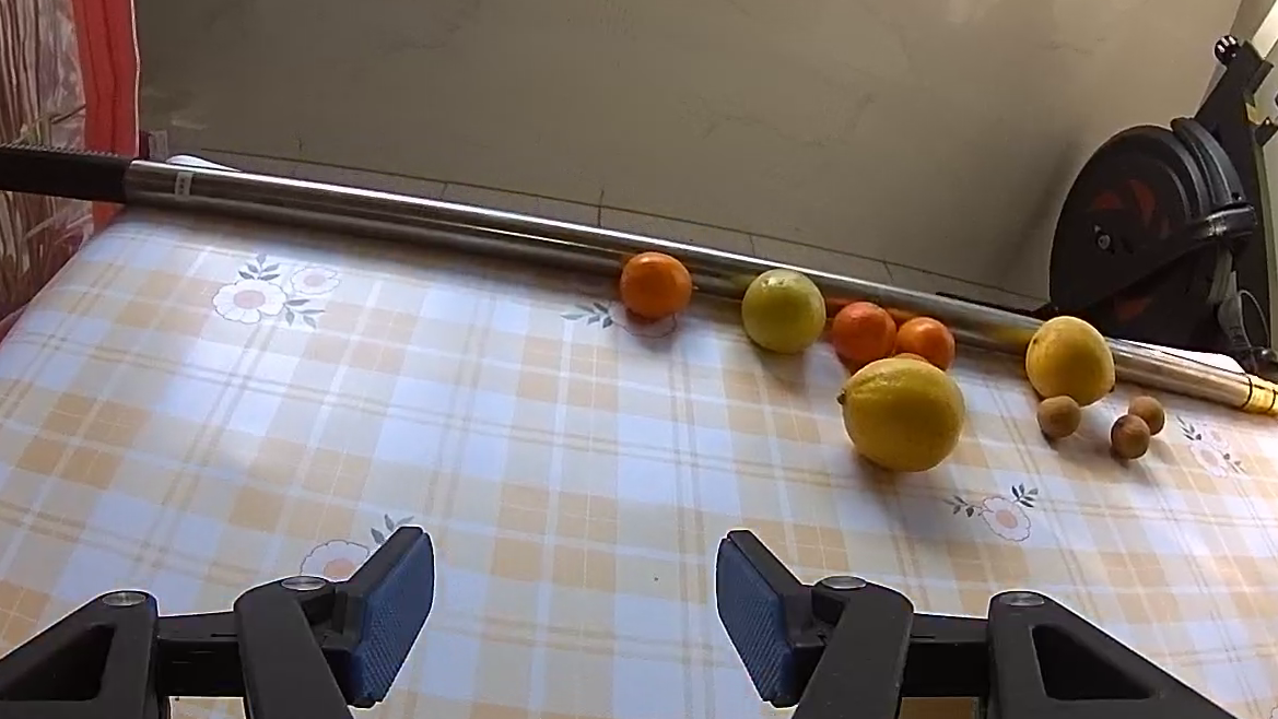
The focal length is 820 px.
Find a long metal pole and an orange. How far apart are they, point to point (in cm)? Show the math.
Long metal pole: at (12, 168), depth ≈ 42.0 cm
Orange: at (655, 287), depth ≈ 42.4 cm
Gap across the image ≈ 40.7 cm
Depth gap = 42.4 - 42.0 = 0.4 cm
Distance = √(gap across the image² + depth gap²) = √(40.7² + 0.4²) = 40.7 cm
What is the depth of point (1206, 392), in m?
0.48
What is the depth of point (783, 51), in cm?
123.7
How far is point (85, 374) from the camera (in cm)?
32.4
